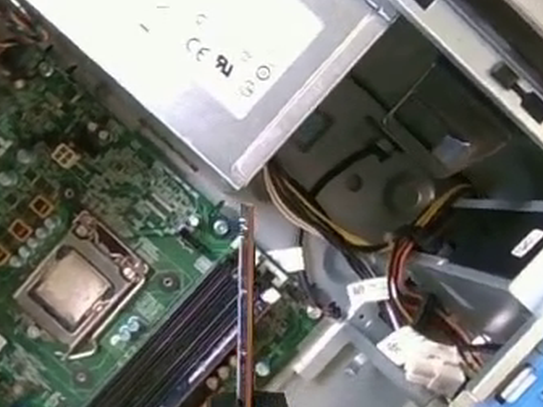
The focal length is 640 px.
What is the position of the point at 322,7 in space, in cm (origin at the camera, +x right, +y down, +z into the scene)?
(1.7, -6.6, 22.3)

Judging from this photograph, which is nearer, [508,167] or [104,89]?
[508,167]

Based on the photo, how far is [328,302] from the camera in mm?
378

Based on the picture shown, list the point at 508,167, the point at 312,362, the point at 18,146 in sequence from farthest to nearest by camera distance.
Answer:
the point at 312,362 > the point at 18,146 > the point at 508,167

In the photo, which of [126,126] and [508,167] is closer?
[508,167]

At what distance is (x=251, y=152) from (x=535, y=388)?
12.6 centimetres

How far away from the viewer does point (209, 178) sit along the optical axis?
36.8 cm

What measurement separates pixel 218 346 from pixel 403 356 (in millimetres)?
115

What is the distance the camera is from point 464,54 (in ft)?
0.721

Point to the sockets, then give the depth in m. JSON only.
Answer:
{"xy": [155, 364], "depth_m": 0.353}

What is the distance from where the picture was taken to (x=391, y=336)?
276mm

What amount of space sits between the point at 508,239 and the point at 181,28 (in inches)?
5.87

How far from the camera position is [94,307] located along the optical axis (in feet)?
1.148

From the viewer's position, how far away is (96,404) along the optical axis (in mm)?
350

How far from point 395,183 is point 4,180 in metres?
0.223

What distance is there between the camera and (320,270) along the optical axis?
14.98 inches

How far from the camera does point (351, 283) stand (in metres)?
0.385

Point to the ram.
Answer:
[244,293]

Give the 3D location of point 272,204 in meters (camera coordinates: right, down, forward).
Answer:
(0.000, 0.001, 0.375)
